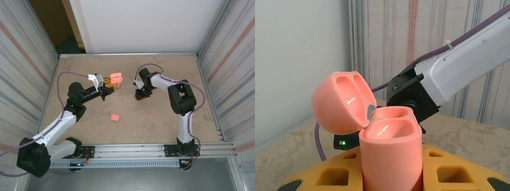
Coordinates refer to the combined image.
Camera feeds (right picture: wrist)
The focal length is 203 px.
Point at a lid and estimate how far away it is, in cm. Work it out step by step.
Pixel: (338, 101)
Opposite edges: (327, 78), (359, 130)
Size in pixels = sqrt((359 - 327)**2 + (130 - 78)**2) = 61 px
Real size ~ 2.1 cm
Depth = focal length * real size / size in pixels = 203 * 2.1 / 61 = 7.0 cm
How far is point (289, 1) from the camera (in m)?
0.64
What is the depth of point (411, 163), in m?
0.06
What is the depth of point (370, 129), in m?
0.07
